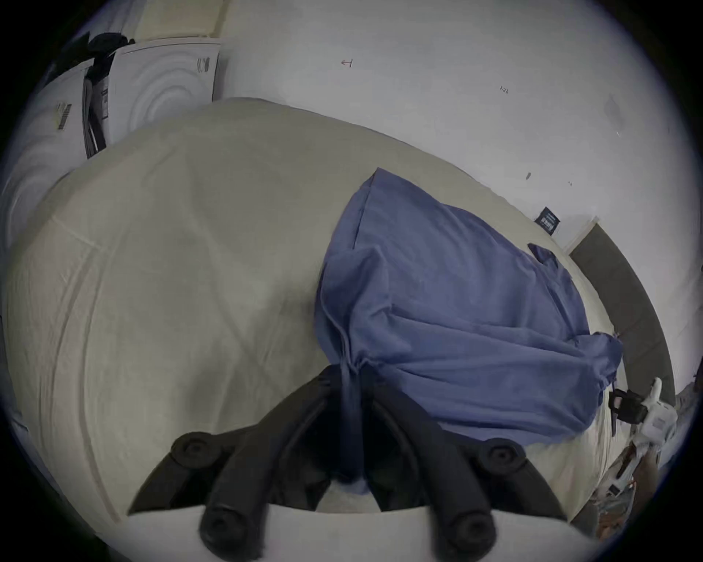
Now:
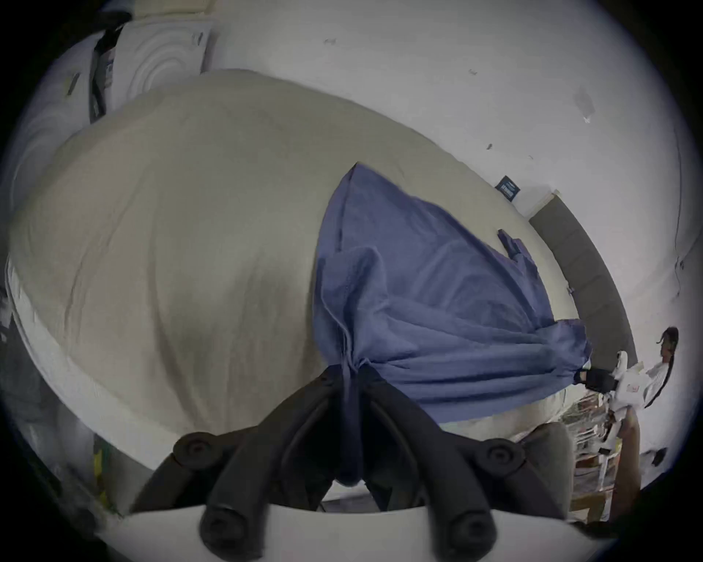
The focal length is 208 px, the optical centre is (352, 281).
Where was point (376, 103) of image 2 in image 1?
[403, 133]
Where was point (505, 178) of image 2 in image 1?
[545, 209]
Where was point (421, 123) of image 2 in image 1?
[454, 154]
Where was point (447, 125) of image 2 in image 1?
[482, 154]
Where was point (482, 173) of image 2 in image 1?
[521, 207]
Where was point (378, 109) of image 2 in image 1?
[404, 140]
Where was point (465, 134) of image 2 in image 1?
[502, 164]
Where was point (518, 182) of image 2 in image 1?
[558, 213]
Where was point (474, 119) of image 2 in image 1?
[510, 145]
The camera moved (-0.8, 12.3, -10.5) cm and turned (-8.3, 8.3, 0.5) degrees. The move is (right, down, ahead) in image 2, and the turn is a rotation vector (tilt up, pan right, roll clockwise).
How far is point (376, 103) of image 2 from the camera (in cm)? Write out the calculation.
In image 1: (403, 133)
Lens distortion: too large to triangulate
Depth ≈ 75.7 cm
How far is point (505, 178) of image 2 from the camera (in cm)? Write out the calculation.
In image 1: (545, 209)
Lens distortion: too large to triangulate
Depth ≈ 95.6 cm
